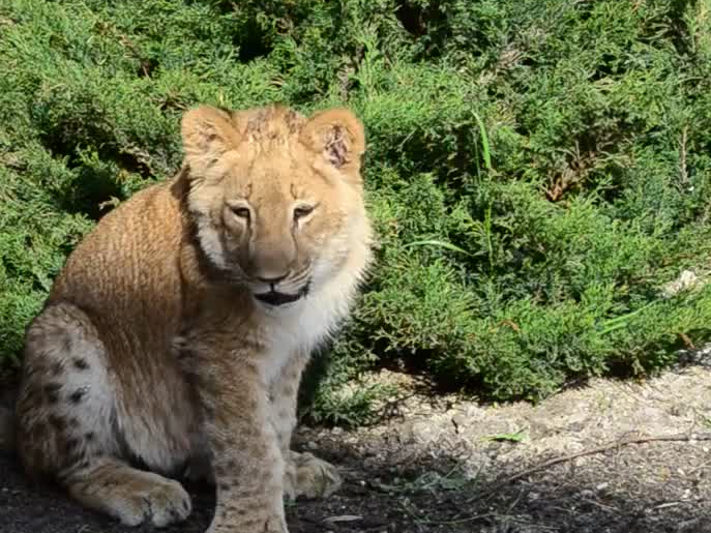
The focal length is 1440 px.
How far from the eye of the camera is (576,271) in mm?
6179

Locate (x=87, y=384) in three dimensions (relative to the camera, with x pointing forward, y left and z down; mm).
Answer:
(5387, 1008, 444)

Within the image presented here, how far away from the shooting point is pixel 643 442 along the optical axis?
231 inches

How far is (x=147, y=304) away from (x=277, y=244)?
2.59 ft

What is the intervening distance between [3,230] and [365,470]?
7.16 feet

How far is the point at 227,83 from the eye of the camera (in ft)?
21.6

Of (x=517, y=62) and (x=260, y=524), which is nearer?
(x=260, y=524)

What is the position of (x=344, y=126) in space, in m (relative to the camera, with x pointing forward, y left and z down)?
(5.07, 0.04, -0.49)

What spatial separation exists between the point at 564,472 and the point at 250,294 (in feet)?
4.97

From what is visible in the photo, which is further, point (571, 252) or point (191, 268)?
point (571, 252)

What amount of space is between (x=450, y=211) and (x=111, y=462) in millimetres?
1924

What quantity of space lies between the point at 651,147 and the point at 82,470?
2957 millimetres

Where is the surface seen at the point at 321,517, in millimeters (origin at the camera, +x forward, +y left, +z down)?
(5361, 127, 936)

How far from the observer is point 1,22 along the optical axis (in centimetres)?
717

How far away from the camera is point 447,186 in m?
6.45

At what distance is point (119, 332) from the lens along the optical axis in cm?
547

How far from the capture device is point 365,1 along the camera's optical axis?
647 cm

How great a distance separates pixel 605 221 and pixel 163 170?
1965 millimetres

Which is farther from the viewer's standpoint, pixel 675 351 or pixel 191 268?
pixel 675 351

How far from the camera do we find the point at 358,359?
6191 millimetres

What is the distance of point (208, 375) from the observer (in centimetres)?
508
